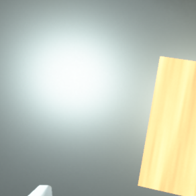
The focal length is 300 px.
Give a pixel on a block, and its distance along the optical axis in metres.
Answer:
(188, 127), 0.196 metres

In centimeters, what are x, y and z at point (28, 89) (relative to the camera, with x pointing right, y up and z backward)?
(-6.4, 0.8, -29.3)

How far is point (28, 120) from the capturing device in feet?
0.958

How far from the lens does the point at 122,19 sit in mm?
265

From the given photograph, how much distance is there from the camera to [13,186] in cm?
29.5

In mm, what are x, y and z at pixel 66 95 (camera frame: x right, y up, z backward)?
(-28, 3, -280)

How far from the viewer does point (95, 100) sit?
0.890ft

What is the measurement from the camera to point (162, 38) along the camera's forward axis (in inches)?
9.98

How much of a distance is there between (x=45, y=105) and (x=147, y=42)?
0.111 metres

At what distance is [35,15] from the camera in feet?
0.959

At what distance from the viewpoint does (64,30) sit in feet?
0.927

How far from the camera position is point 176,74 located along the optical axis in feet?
0.655
